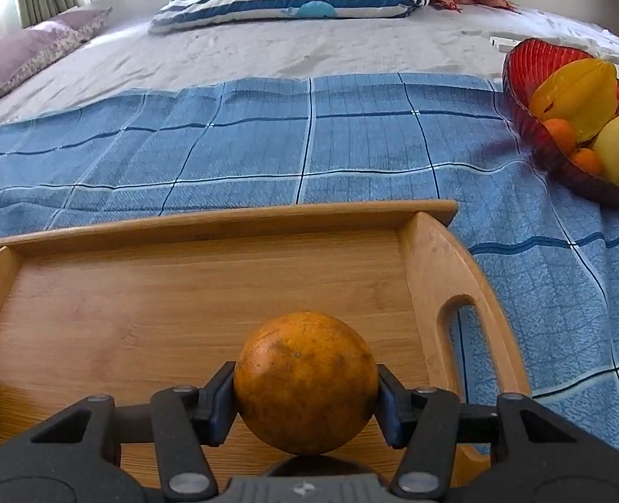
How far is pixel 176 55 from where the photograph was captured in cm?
68.6

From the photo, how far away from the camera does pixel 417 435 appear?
0.232ft

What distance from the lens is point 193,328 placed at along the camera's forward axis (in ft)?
0.698

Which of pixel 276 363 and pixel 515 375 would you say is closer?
pixel 276 363

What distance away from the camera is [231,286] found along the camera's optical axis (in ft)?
0.762

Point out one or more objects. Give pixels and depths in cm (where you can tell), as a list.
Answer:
- red bowl (518,80): 33.0 cm
- blue checked cloth (599,308): 19.3 cm
- orange (305,380): 10.7 cm
- dark fruit (310,464)

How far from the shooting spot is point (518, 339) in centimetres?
19.3

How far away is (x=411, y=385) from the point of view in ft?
0.594

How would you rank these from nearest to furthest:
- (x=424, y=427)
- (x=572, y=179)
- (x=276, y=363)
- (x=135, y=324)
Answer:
(x=424, y=427)
(x=276, y=363)
(x=135, y=324)
(x=572, y=179)

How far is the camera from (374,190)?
300mm

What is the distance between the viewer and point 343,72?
515 mm

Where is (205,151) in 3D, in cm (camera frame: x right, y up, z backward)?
(-9.7, 9.5, -35.4)

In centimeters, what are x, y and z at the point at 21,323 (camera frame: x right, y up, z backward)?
(-20.4, -4.7, -22.0)

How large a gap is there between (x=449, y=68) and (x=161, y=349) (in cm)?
54.6

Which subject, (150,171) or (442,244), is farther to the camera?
(150,171)

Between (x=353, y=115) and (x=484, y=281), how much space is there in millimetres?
259

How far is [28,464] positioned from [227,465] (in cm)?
12.5

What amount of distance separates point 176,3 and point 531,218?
1057 millimetres
